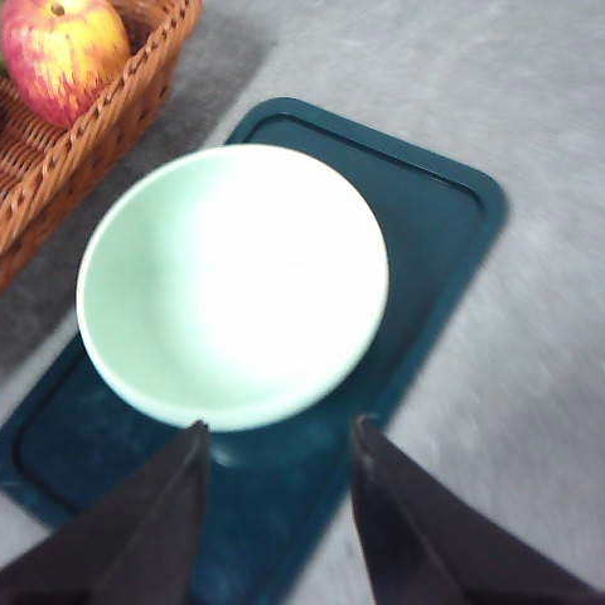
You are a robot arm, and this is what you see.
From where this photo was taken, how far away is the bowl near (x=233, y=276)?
About 29.6 centimetres

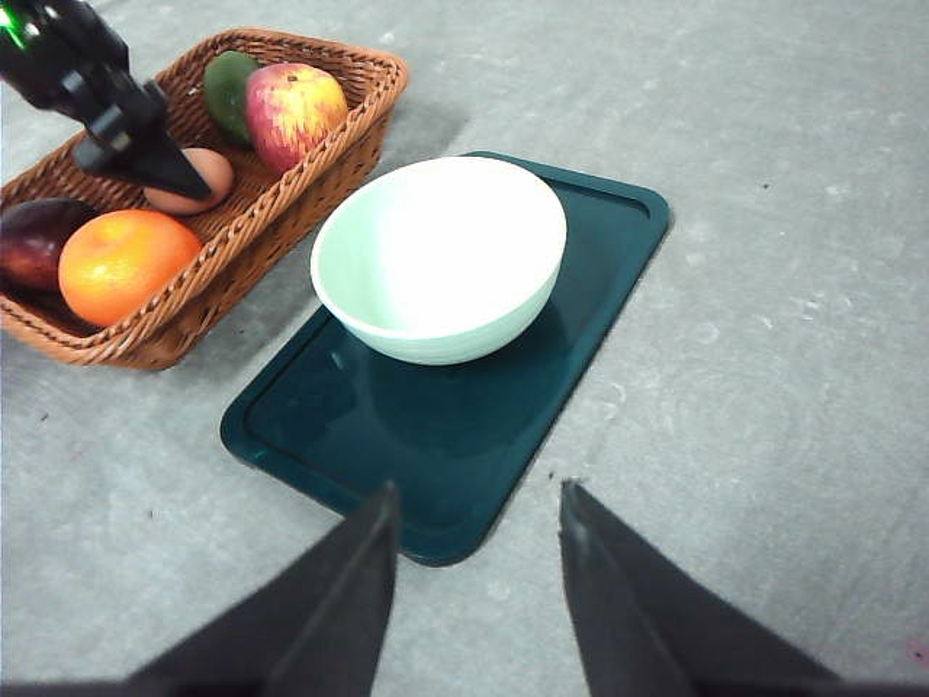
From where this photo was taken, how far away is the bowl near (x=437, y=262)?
About 39.5 centimetres

